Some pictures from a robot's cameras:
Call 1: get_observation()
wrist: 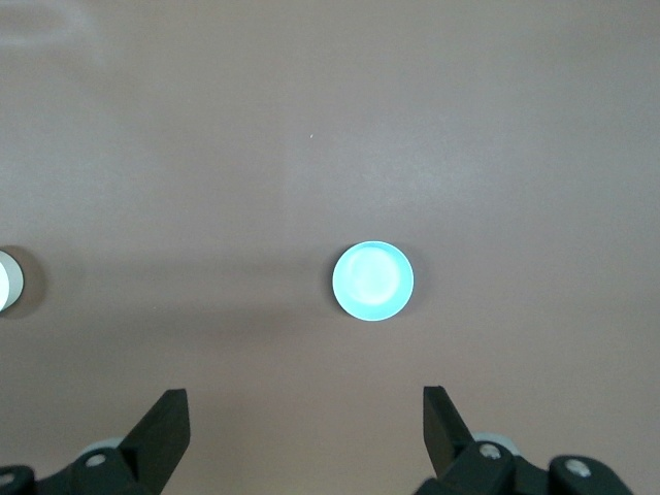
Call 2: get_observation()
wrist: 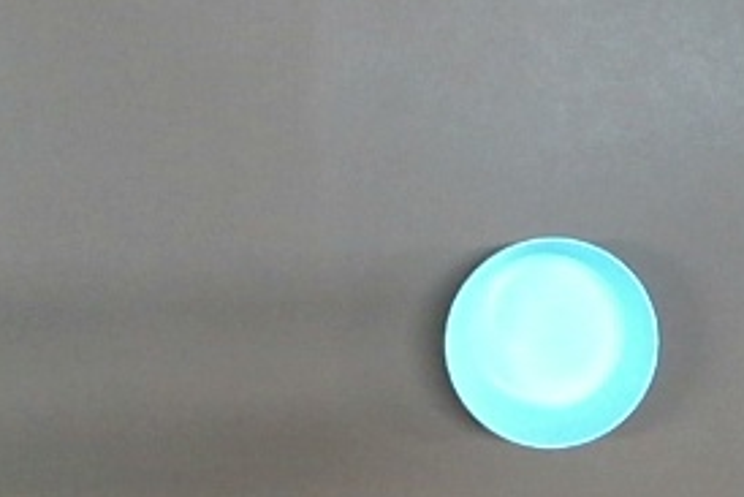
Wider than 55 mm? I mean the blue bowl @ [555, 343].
Yep
